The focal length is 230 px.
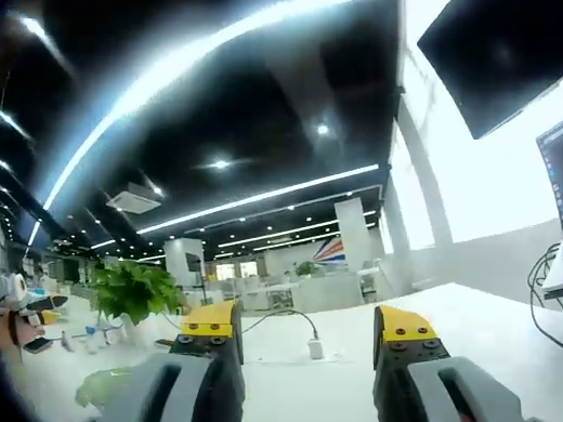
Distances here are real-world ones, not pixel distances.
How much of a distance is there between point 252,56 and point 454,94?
2034 mm

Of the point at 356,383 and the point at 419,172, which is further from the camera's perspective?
the point at 419,172

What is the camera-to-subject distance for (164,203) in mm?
4417

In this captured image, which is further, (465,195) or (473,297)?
(465,195)

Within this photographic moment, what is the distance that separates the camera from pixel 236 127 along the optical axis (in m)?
2.799

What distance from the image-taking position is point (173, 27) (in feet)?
4.458

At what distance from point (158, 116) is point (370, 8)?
2607mm

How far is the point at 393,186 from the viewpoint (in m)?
4.210

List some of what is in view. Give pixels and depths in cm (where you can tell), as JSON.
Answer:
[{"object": "green container", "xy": [104, 386]}, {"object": "potted plant", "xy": [131, 289], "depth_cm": 62.3}]

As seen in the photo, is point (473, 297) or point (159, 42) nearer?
point (473, 297)

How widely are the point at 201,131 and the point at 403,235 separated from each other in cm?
397.9

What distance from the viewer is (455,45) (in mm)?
336

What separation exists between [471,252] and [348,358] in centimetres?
152.4

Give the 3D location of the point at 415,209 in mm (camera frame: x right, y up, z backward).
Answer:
(1920, 7, -2917)

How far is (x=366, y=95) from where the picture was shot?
242.4 centimetres

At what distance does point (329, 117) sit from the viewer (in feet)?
9.145

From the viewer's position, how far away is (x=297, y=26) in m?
1.566

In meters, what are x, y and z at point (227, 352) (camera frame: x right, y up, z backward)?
(-0.021, -0.051, -0.070)
